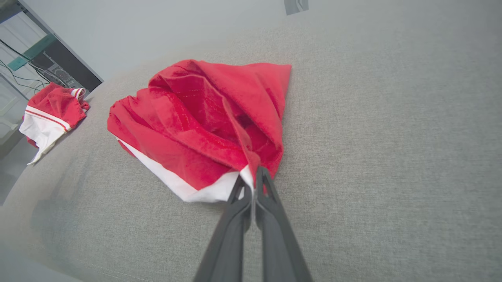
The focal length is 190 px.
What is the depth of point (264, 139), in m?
0.162
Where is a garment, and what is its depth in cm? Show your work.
Position in the image: (197, 126)
Edge pixels: (194, 200), (200, 61)
Apparent size = sqrt((200 - 194)^2 + (200 - 61)^2) = 139 px
True size: about 11.7 cm
Depth = focal length * true size / apparent size = 190 * 11.7 / 139 = 16.0 cm
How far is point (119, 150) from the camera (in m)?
0.280
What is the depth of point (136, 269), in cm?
18.4
